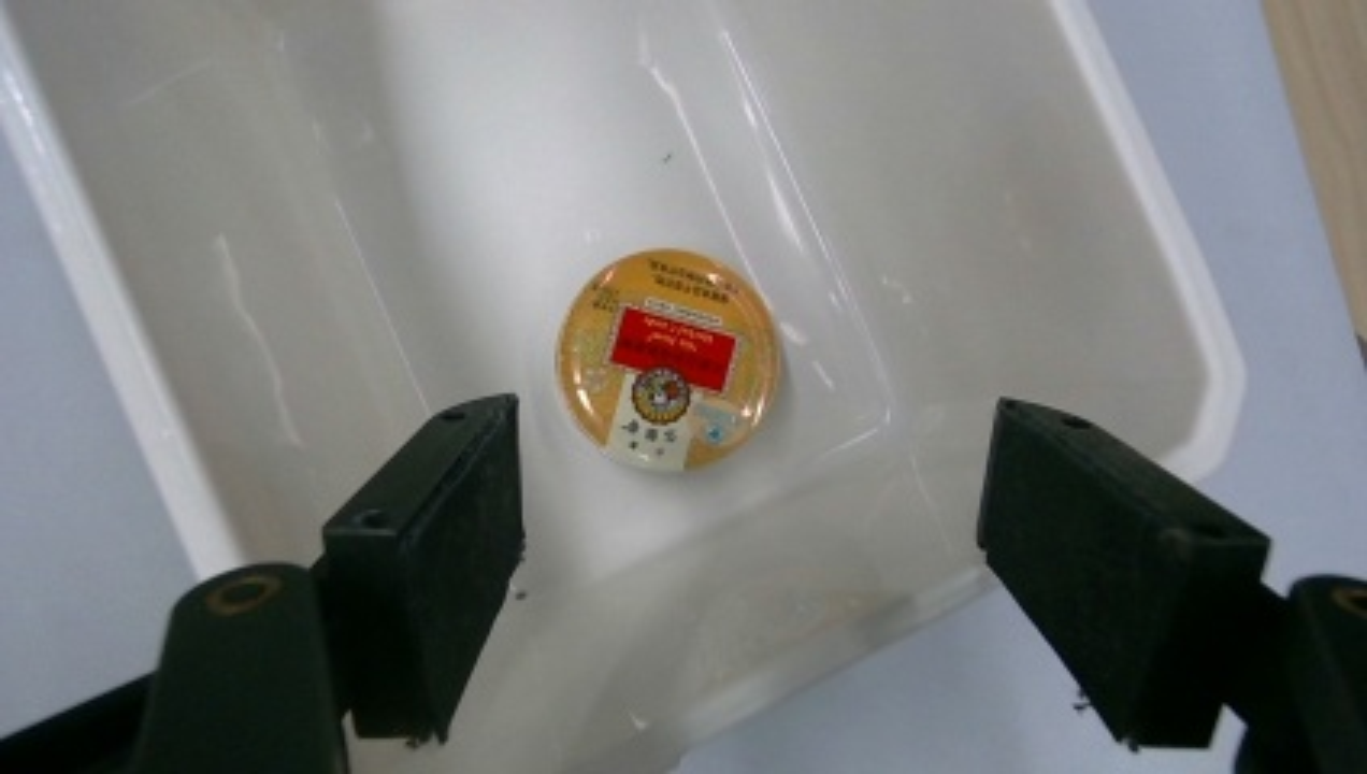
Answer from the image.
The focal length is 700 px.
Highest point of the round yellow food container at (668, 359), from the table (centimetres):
2.7
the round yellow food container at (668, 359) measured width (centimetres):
6.5
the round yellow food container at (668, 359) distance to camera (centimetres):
21.4
